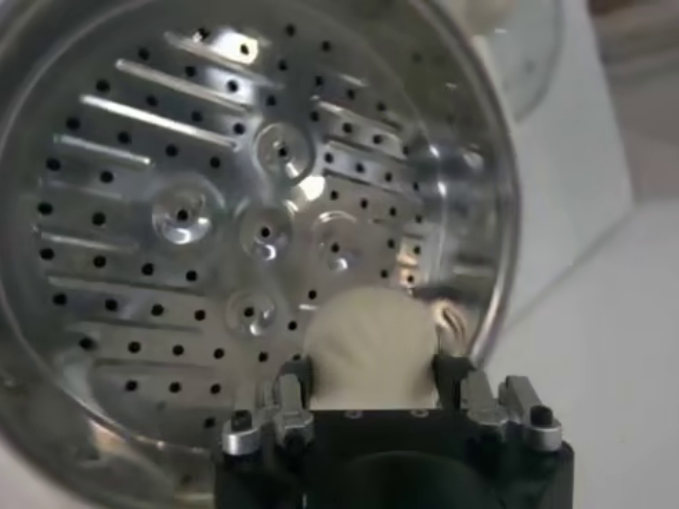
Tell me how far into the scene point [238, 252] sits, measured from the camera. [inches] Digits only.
11.3
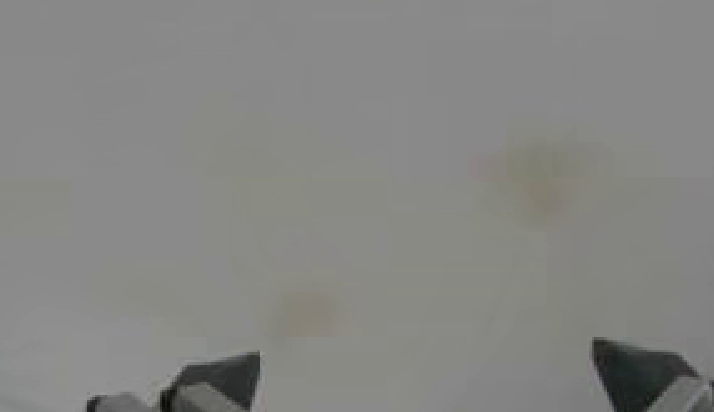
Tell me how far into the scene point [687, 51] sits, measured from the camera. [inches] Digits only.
27.3
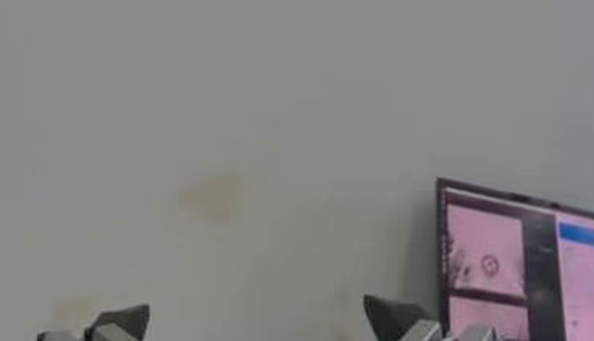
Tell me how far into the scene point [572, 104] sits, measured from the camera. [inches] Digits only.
36.1
